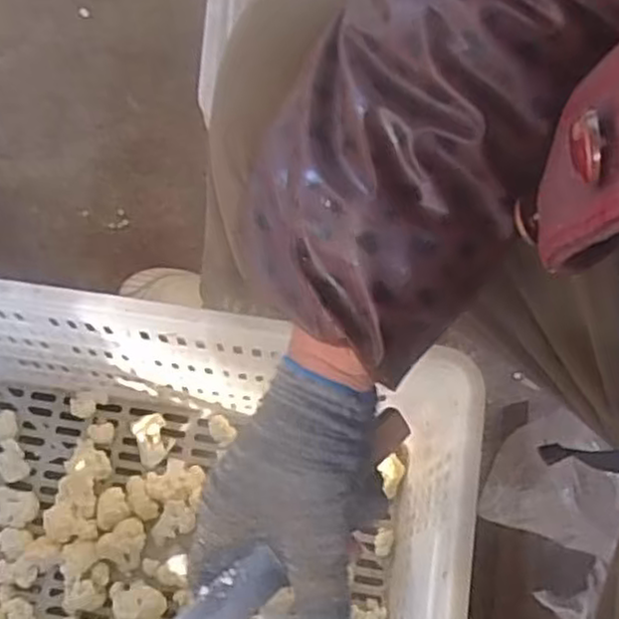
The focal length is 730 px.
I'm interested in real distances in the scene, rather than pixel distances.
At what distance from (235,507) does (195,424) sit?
0.474m

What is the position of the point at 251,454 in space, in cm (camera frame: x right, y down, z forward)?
(-2.8, 6.9, 33.8)

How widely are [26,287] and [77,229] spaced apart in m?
0.341

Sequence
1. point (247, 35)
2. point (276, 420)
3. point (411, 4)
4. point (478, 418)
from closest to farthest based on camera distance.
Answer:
point (411, 4), point (276, 420), point (247, 35), point (478, 418)

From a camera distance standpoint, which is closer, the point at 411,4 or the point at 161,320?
the point at 411,4

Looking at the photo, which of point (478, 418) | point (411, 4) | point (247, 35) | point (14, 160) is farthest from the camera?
point (14, 160)

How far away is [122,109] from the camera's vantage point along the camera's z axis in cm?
96.7

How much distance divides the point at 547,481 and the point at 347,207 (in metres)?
0.355

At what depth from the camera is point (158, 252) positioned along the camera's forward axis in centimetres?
87.8

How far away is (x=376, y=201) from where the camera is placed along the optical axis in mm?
316

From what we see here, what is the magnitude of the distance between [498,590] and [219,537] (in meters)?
0.514

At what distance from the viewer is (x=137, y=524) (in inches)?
28.47

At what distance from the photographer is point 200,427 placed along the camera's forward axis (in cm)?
79.4

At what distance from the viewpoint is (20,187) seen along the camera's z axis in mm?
912

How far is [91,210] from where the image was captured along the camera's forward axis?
2.982 ft

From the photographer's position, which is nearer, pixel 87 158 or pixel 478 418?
pixel 478 418

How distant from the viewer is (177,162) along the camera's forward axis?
0.937 metres

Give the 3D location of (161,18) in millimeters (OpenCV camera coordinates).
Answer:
(-198, -381, 979)

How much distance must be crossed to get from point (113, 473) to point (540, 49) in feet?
2.029

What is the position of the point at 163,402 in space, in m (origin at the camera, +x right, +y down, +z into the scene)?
(-0.163, 0.104, 0.789)

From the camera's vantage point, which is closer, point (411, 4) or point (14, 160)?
point (411, 4)

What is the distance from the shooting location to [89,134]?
95.2cm

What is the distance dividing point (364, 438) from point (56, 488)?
532mm
